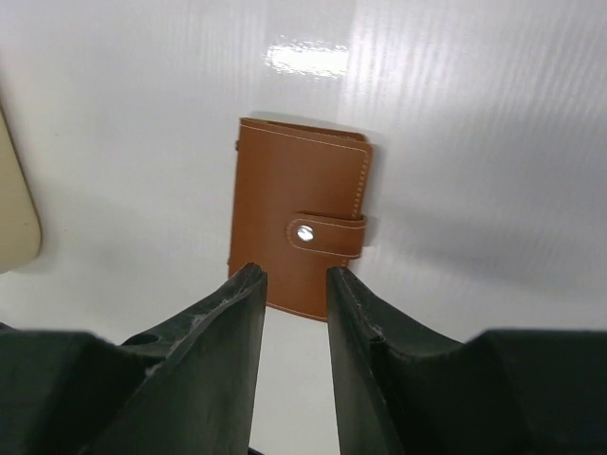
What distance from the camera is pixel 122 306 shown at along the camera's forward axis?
30.3cm

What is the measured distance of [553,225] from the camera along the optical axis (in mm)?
173

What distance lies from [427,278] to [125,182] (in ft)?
0.701

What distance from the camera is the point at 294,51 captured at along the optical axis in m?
0.197

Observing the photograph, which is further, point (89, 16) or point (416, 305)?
point (89, 16)

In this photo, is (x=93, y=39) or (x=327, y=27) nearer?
(x=327, y=27)

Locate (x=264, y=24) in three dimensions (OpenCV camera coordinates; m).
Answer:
(-0.020, -0.108, 0.199)

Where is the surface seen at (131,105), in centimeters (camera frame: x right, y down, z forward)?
(-11.3, -8.0, 24.7)

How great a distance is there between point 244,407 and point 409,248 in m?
0.131

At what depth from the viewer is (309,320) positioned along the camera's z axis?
0.239m

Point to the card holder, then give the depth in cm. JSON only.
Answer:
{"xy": [298, 191], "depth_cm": 19.9}

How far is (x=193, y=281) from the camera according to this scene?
0.267m

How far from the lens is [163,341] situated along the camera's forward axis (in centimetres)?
7.0

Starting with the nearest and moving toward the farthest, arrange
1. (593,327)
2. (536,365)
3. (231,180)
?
(536,365)
(593,327)
(231,180)

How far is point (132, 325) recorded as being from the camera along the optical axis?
0.305 meters

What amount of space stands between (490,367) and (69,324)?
390 millimetres

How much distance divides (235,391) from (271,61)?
17.4 centimetres

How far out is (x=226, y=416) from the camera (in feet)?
0.250
